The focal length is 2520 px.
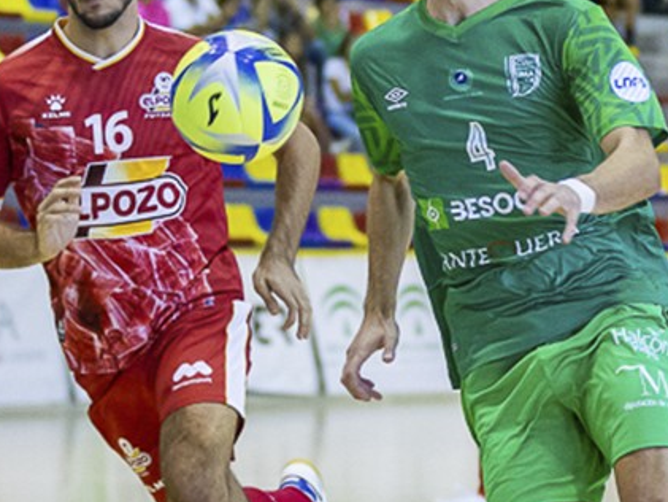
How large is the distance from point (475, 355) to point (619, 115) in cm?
74

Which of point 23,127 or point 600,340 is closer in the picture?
point 600,340

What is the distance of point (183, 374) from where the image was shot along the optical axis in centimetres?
666

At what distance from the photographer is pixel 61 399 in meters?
20.4

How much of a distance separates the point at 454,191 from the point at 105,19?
4.40 feet

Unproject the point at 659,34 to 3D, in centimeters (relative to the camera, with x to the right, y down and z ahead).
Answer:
(417, -277, 3225)

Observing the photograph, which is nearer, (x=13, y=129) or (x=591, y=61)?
(x=591, y=61)

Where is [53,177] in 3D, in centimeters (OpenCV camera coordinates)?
(-77, -20, 687)

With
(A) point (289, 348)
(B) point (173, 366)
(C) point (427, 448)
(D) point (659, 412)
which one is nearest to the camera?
(D) point (659, 412)

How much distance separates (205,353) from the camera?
6714 millimetres

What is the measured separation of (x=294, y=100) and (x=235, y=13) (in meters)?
17.4

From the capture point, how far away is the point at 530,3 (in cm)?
599

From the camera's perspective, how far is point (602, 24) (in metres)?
5.90

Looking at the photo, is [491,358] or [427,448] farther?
[427,448]

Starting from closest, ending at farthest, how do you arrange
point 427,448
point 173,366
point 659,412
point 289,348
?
point 659,412 → point 173,366 → point 427,448 → point 289,348

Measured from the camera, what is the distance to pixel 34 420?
1898cm

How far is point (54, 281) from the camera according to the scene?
6927 mm

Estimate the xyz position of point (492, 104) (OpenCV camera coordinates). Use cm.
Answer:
(38, -35, 596)

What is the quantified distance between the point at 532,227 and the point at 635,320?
0.33 m

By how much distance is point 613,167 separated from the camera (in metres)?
5.49

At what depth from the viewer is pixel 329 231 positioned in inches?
968

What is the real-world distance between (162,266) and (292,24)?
17917 millimetres

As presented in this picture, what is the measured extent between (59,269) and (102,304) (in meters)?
0.16
